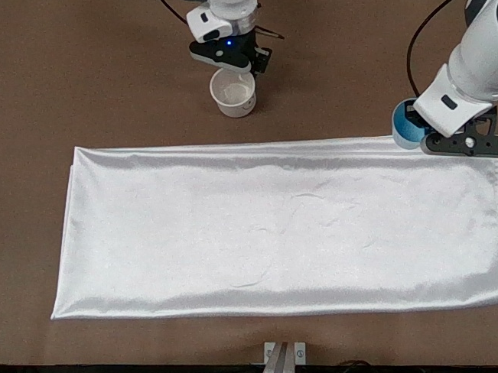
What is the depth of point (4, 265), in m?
1.024
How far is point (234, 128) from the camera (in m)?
1.114
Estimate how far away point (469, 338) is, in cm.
95.9
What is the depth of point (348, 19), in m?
1.204
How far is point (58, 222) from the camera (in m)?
1.047
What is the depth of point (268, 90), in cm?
114.2
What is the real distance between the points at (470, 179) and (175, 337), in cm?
67.4
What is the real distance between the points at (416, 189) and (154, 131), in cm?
57.9
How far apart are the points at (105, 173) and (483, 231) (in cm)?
79.0
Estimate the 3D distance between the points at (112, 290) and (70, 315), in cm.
8.6
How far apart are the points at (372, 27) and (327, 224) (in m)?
0.475
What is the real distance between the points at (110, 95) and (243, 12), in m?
0.438
